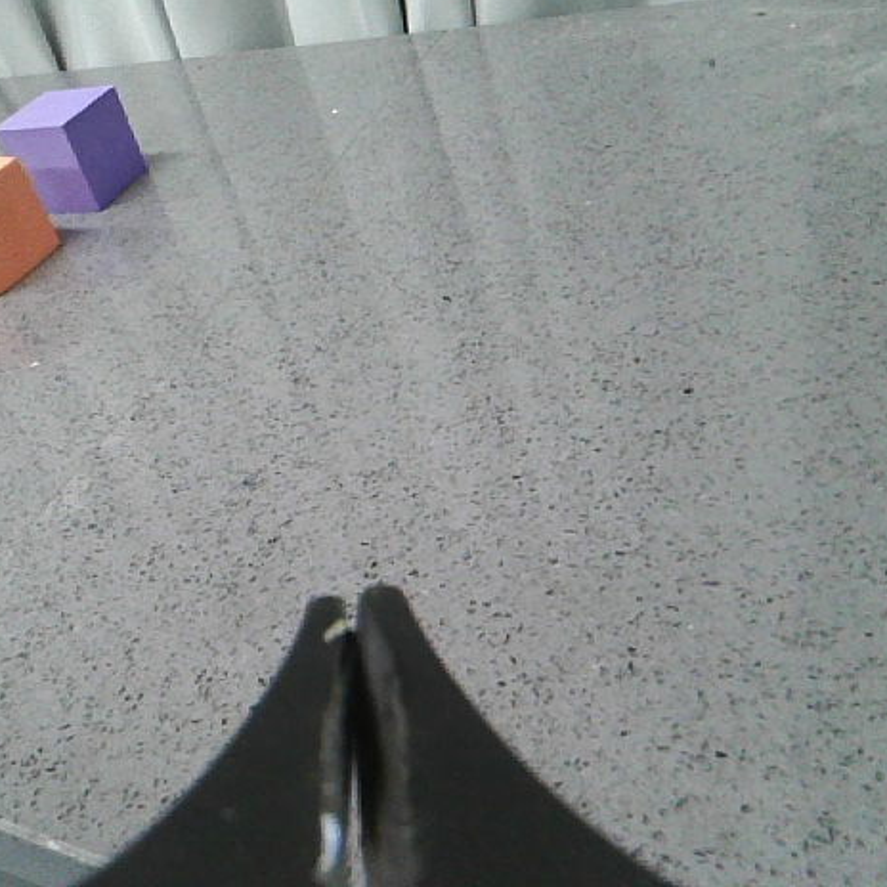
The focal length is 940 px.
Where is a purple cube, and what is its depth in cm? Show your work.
Pixel: (71, 136)
Endpoints: (42, 96), (116, 198)
Span in the image = √((116 − 42)² + (198 − 96)²) = 126 px
True span ≈ 7.7 cm
Depth = focal length × true span ÷ span in the image = 940 × 7.7 ÷ 126 = 57.4 cm
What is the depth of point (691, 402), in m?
0.341
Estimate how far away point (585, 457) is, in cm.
33.2
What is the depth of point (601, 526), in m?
0.306
